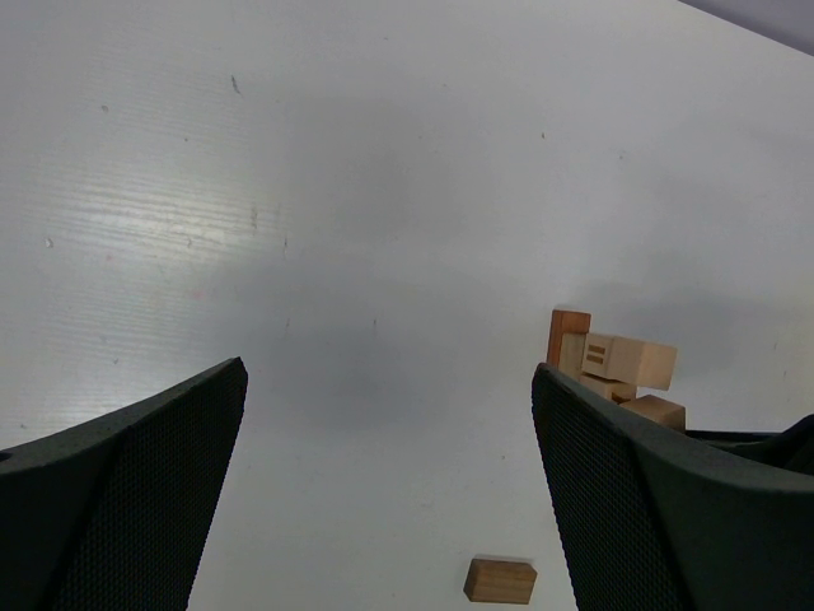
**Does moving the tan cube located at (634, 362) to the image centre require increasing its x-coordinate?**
No.

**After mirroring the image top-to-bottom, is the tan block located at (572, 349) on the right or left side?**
Right.

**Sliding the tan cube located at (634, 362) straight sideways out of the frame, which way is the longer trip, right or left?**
Left.

